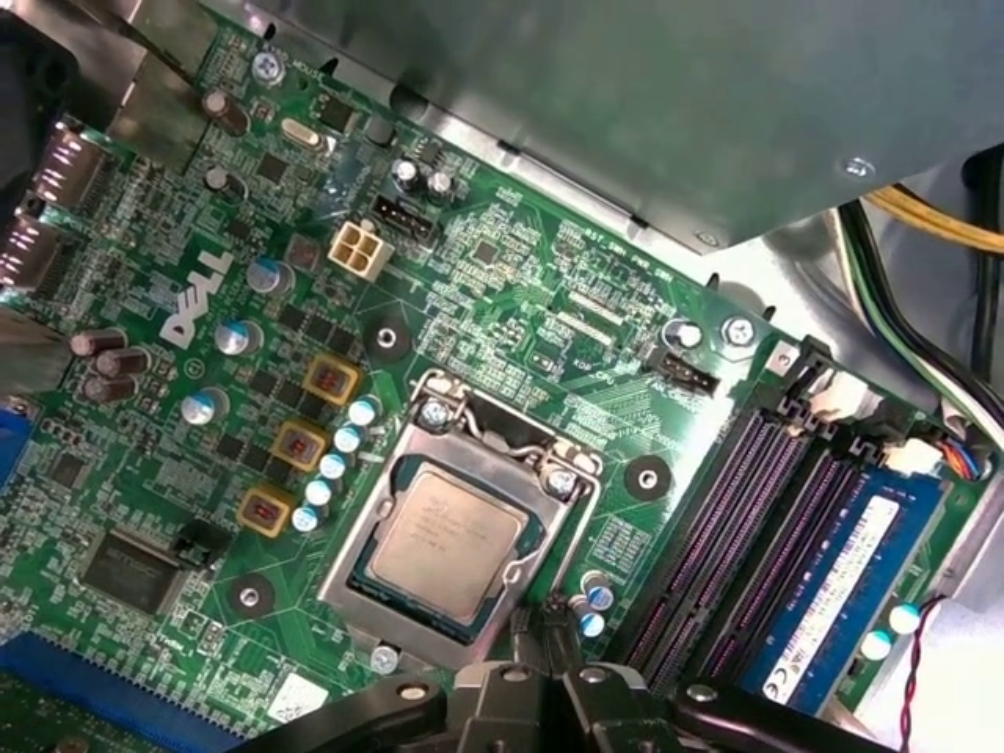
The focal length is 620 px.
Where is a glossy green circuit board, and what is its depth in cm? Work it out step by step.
Location: (524, 298)
Opposite edges: (187, 706), (484, 166)
Span in the image = √((484 − 187)² + (706 − 166)²) = 616 px
Actual span ≈ 15.8 cm
Distance = focal length × actual span ÷ span in the image = 620 × 15.8 ÷ 616 = 15.9 cm
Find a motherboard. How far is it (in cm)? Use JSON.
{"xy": [378, 400], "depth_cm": 15.5}
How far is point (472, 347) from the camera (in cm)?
15.6
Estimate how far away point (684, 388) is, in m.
0.154
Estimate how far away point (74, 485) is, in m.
0.155
